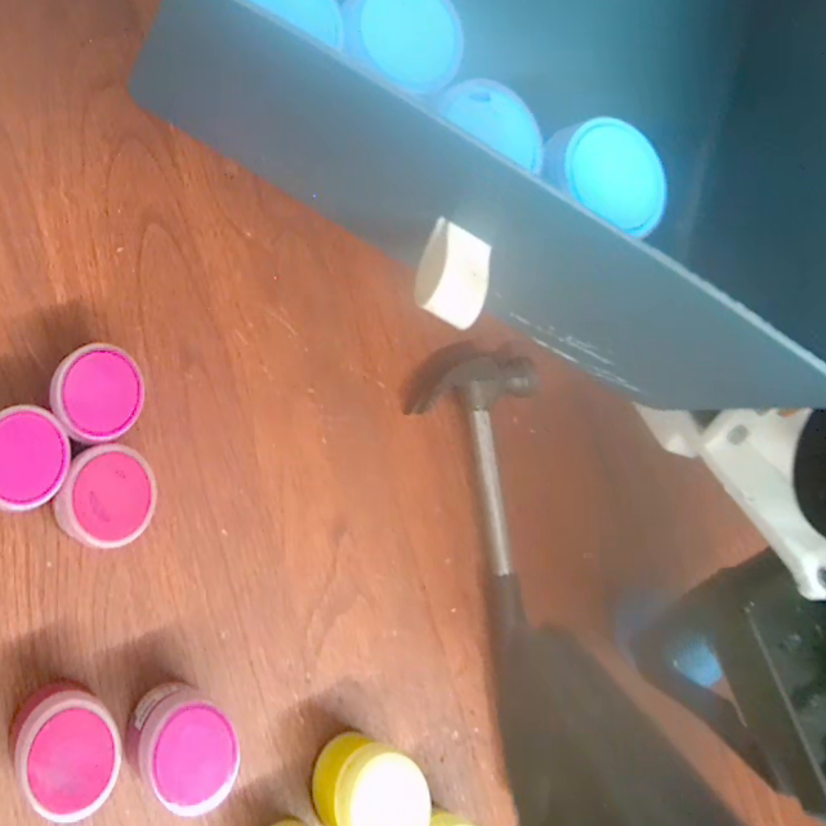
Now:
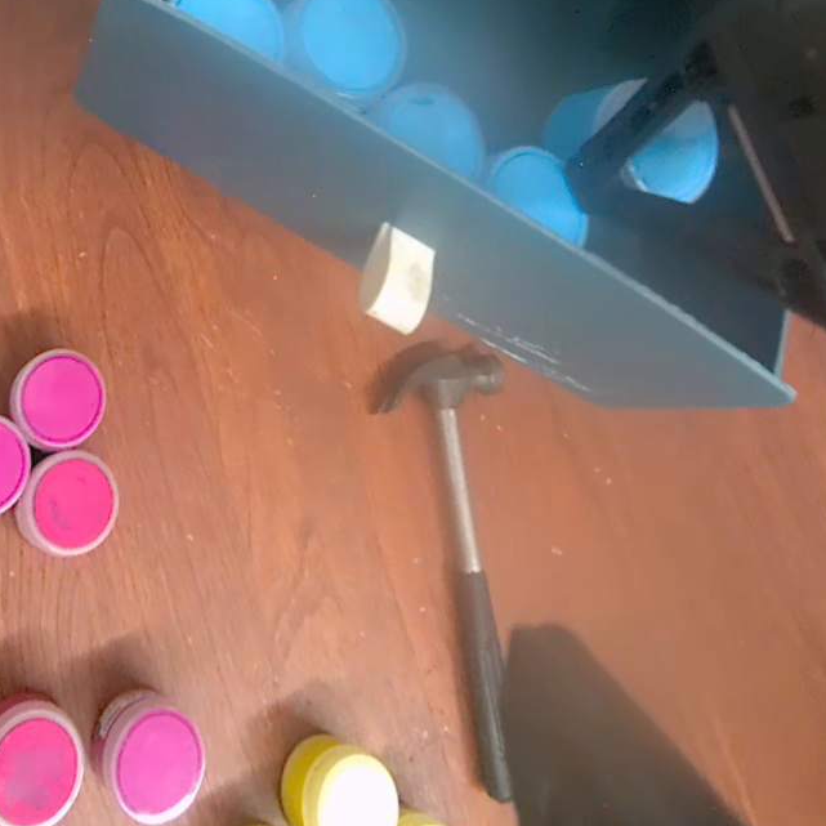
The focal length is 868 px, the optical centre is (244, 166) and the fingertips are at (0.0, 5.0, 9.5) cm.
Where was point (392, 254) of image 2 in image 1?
[449, 248]
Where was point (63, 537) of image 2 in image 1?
[101, 530]
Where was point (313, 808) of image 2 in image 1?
[345, 805]
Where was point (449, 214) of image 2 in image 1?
[508, 209]
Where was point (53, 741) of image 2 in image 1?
[91, 731]
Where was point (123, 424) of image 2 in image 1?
[159, 419]
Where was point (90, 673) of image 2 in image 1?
[125, 665]
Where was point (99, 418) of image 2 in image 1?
[138, 412]
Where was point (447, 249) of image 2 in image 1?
[505, 245]
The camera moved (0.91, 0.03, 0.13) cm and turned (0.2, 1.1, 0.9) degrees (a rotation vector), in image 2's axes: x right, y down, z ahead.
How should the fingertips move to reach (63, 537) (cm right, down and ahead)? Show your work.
Same point in image 1: (101, 530)
Lens distortion: small
Without the rotation = (101, 530) rotated by (-0.2, -1.1, -0.9) degrees = (89, 537)
Shift in x = 89 - 63 = 26 px
Pixels from centre = 89 - 244 = -155 px
Depth = (focal length * move right - pixels from centre * move ahead) / shift = (868 * 0.91 - (-155) * 0.13) / 26 = (789.88 - (-20.15)) / 26 = 810.03 / 26 = 31.2 cm
Right of the camera ~ -6.5 cm
Down from the camera ~ 12.5 cm
Offset = (right, down, depth) - fingertips = (-6.5, 12.5, 31.2) - (0.0, 5.0, 9.5) = (-6.5, 7.5, 21.7) cm
Between the fingers? no
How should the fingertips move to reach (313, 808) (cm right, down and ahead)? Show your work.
Same point in image 1: (345, 805)
Lens distortion: small
Without the rotation = (345, 805) rotated by (-0.2, -1.1, -0.9) degrees = (338, 807)
Shift in x = 338 - 313 = 25 px
Pixels from centre = 338 - 244 = 94 px
Depth = (focal length * move right - pixels from centre * move ahead) / shift = (868 * 0.91 - 94 * 0.13) / 25 = (789.88 - 12.22) / 25 = 777.66 / 25 = 31.1 cm
Right of the camera ~ 2.5 cm
Down from the camera ~ 21.6 cm
Offset = (right, down, depth) - fingertips = (2.5, 21.6, 31.1) - (0.0, 5.0, 9.5) = (2.5, 16.6, 21.6) cm
Between the fingers? no
